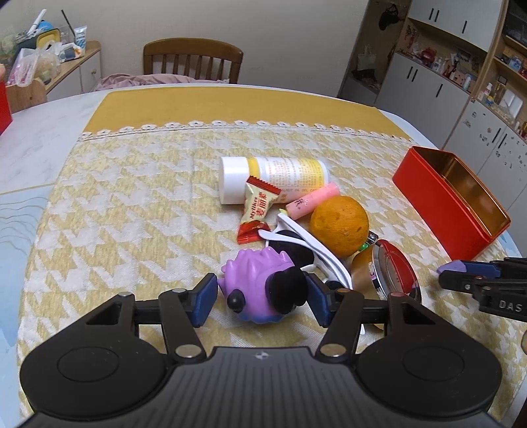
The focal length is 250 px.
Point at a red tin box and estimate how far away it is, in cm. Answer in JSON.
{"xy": [456, 205], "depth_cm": 24.1}
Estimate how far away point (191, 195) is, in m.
0.242
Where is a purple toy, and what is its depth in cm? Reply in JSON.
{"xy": [262, 285], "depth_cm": 13.2}
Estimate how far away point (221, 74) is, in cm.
90.3
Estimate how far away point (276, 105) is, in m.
0.438
